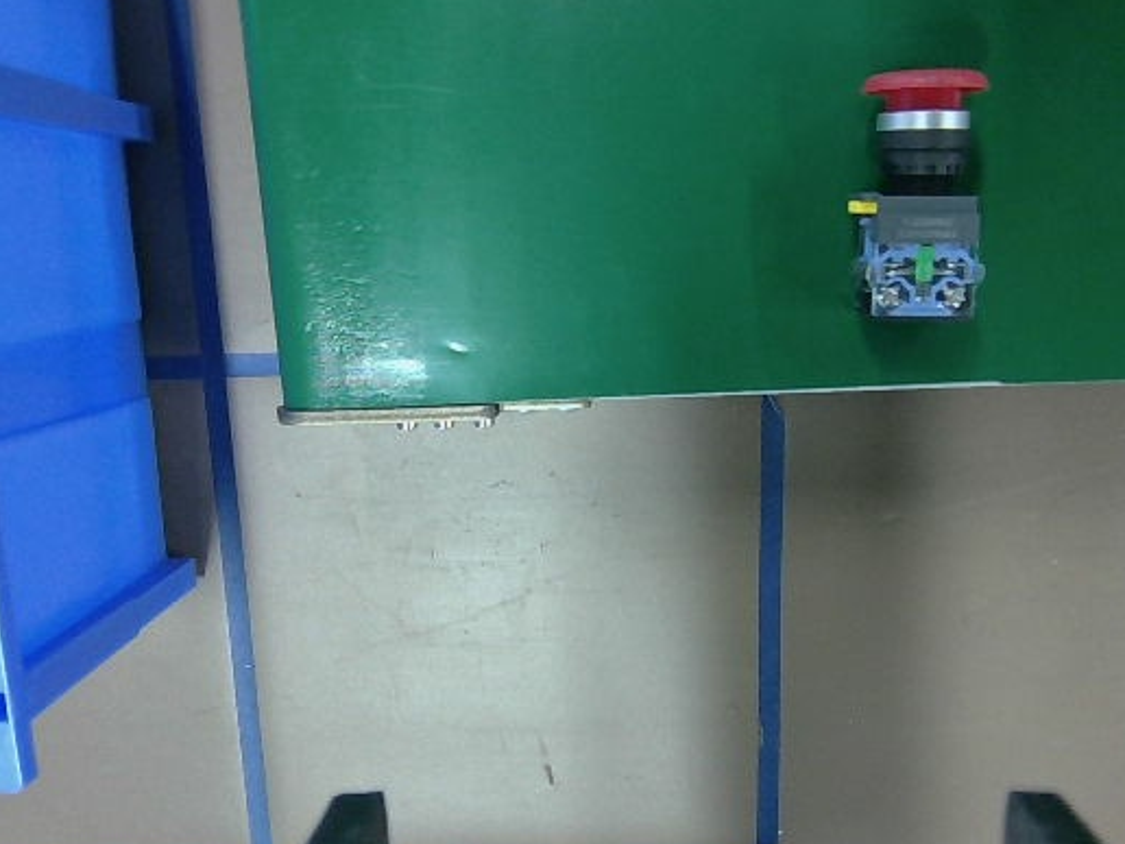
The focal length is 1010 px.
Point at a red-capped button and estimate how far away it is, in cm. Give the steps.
Location: (938, 86)
Edges: (866, 92), (988, 86)
Span in the image = sqrt((988 - 866)**2 + (92 - 86)**2) = 122 px
Physical span ~ 4.0 cm
Depth = focal length * physical span / span in the image = 1010 * 4.0 / 122 = 33.1 cm
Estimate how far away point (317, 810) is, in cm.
47.3
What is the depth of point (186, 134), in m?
0.41
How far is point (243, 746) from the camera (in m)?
0.47
